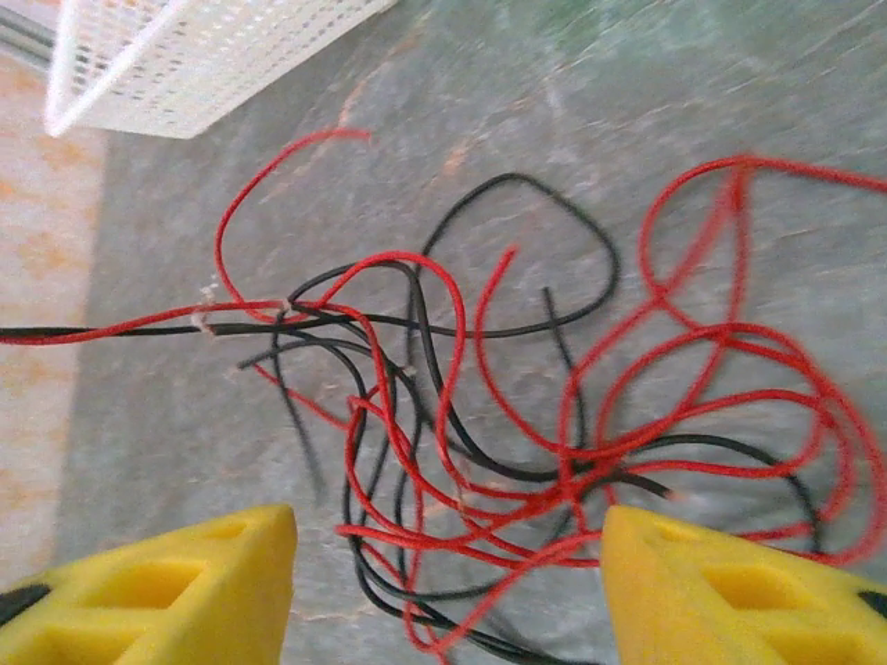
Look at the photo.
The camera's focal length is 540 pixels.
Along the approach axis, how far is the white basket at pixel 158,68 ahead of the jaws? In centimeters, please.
32 cm in the pointing direction.
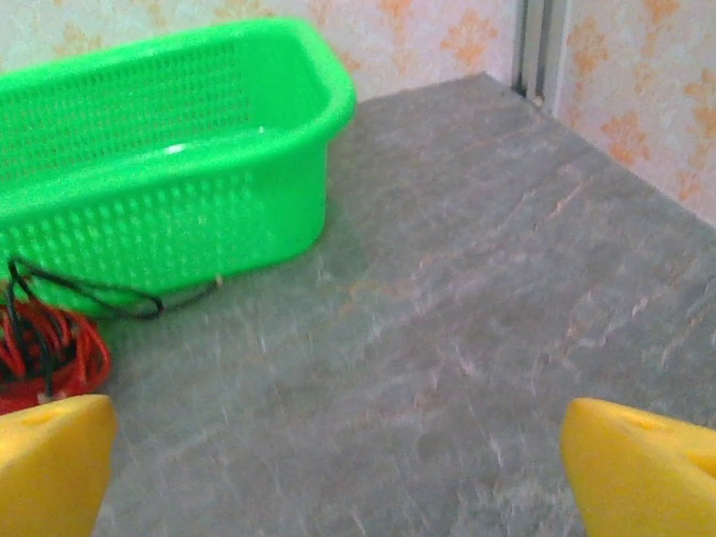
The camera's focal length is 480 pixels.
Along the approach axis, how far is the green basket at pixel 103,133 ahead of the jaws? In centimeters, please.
36 cm in the pointing direction.
